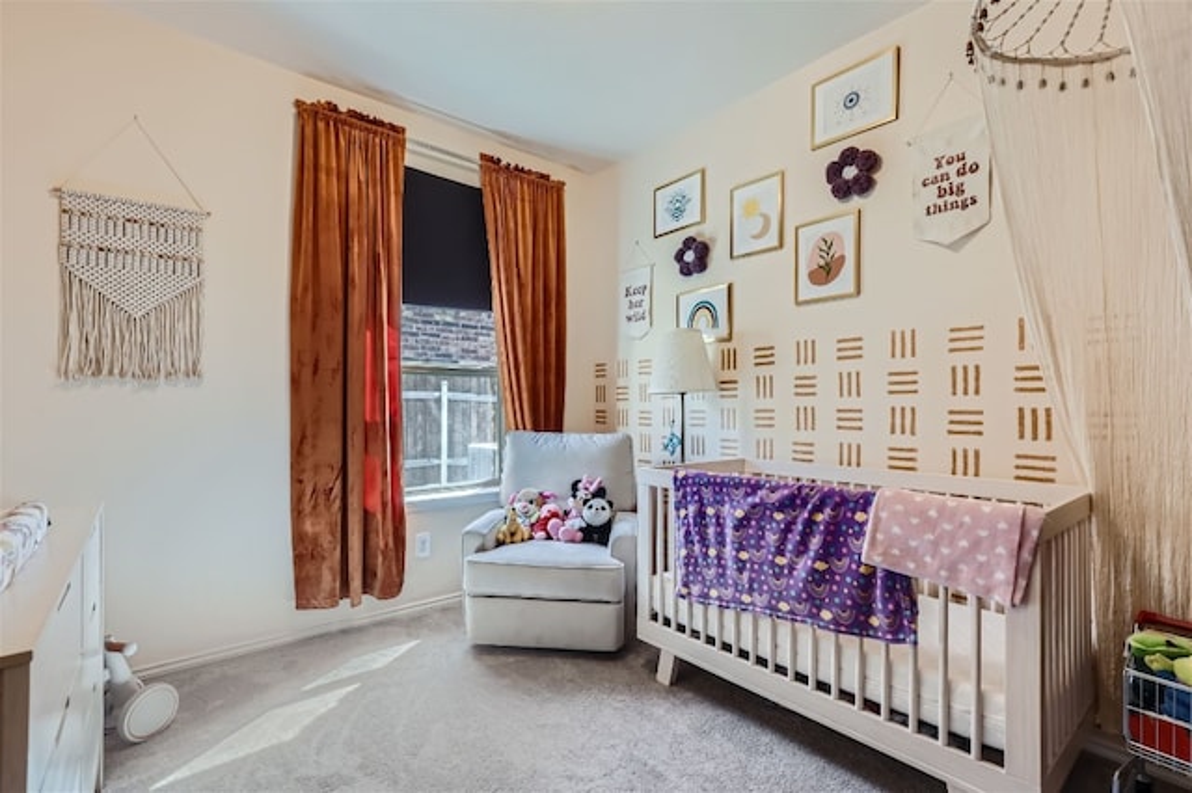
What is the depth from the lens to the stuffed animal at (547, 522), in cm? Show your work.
Edges: (554, 502), (537, 539)
Real size across the line of sight: about 18.9 cm
Apparent size = sqrt((554 - 537)^2 + (539 - 502)^2) = 41 px
Focal length: about 570 px
Distance = focal length * real size / apparent size = 570 * 18.9 / 41 = 262.8 cm
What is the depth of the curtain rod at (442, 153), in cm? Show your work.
Edges: (406, 144), (478, 165)
Real size across the line of sight: about 38.0 cm
Apparent size = sqrt((478 - 406)^2 + (165 - 144)^2) = 75 px
Distance = focal length * real size / apparent size = 570 * 38.0 / 75 = 288.8 cm
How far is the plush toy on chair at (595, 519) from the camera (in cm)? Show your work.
Edges: (602, 485), (590, 543)
Real size across the line of sight: about 27.0 cm
Apparent size = sqrt((602 - 590)^2 + (543 - 485)^2) = 59 px
Distance = focal length * real size / apparent size = 570 * 27.0 / 59 = 260.8 cm
